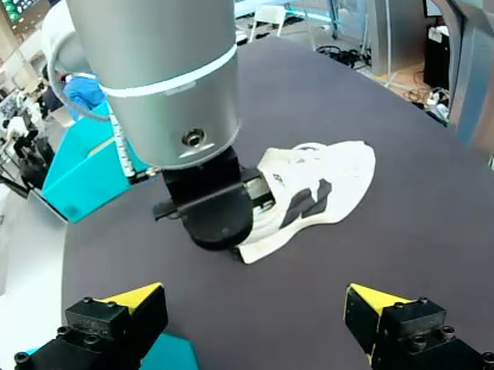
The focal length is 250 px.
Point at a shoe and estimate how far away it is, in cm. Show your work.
Position in the image: (316, 181)
Endpoints: (281, 150), (317, 224)
Size in the image = sqrt((317 - 281)**2 + (224 - 150)**2) = 82 px
Actual size ~ 12.4 cm
Distance from the camera = focal length * actual size / size in the image = 250 * 12.4 / 82 = 37.8 cm
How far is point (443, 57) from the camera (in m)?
1.367
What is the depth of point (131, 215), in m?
0.527
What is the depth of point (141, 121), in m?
0.138
